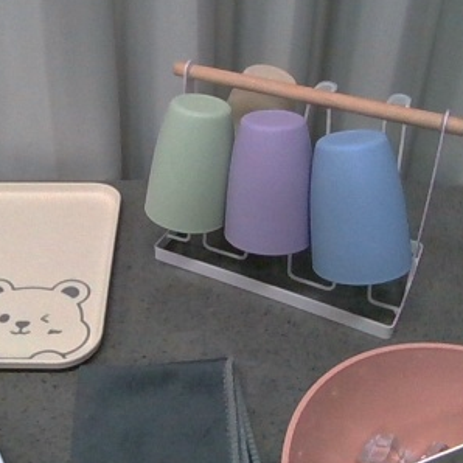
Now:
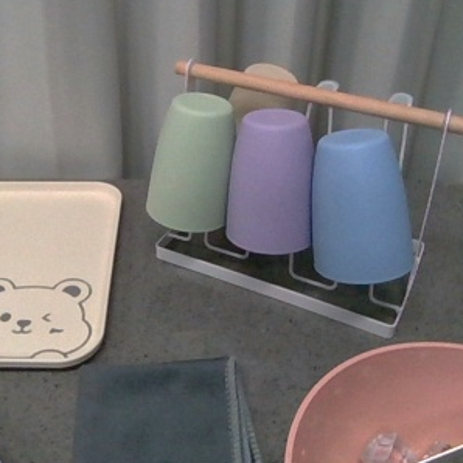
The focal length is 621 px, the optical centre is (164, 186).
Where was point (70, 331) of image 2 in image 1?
[69, 332]
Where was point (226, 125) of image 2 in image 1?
[224, 126]
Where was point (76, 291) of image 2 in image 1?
[75, 292]
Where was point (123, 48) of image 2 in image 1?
[122, 50]
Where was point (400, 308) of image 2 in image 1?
[398, 309]
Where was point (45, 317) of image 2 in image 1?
[44, 318]
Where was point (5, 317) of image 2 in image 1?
[4, 318]
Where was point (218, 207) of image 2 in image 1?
[216, 208]
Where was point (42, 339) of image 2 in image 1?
[41, 340]
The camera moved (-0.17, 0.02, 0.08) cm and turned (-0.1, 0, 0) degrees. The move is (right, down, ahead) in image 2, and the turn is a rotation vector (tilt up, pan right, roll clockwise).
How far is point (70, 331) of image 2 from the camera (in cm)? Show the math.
Same point in image 1: (69, 332)
Lens distortion: small
Without the rotation = (69, 332) rotated by (0.1, 0, 0) degrees = (69, 331)
Parallax in x = 69 − 70 = -1 px, too small to triangulate
Depth by eye ≈ 52.1 cm
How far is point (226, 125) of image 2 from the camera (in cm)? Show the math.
Same point in image 1: (224, 126)
Lens distortion: small
Without the rotation = (224, 126) rotated by (0.1, 0, 0) degrees = (224, 125)
Parallax in x = 224 − 226 = -2 px, too small to triangulate
Depth by eye ≈ 52.2 cm
